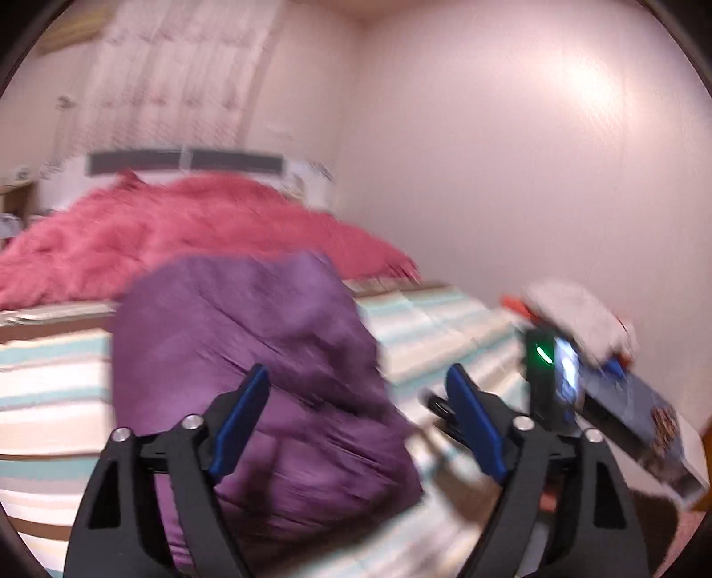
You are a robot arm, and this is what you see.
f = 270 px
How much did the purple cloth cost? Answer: The photo can't show what the cloth cost, so I can't tell.
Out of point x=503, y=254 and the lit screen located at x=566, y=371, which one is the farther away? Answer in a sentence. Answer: Comparing how far point x=503, y=254 and the lit screen located at x=566, y=371 are from the camera, the farther is point x=503, y=254.
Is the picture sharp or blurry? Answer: It is blurry across much of the scene, while the gripper's fingers look fairly sharp.
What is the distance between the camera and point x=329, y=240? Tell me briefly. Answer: Point x=329, y=240 is at a depth of 1.068 meters.
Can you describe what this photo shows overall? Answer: A gripper with two black and blue fingers is held over a bed with a striped sheet. A purple cloth lies spread out in front, and a bunched-up pinkish-red cover is behind it near the headboard. A pale wall rises on the right and a patterned curtain hangs in the back.
